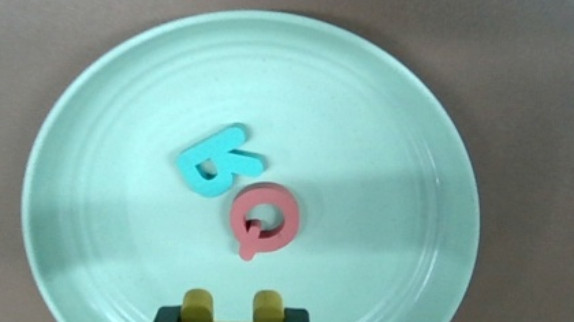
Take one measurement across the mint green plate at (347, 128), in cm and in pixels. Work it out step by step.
Physical size ≈ 19.2 cm
Edges: (27, 169), (478, 216)
Size in pixels = √((478 - 27)² + (216 - 169)²) = 453 px
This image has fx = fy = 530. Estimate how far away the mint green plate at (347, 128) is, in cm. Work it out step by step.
Depth = focal length · physical size / size in pixels = 530 · 19.2 / 453 = 22.5 cm
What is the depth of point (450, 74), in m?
0.233
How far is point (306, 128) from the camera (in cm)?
23.7
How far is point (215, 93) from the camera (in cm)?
23.3
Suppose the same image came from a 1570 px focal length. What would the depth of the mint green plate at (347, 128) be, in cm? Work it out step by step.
Depth = focal length · physical size / size in pixels = 1570 · 19.2 / 453 = 66.5 cm
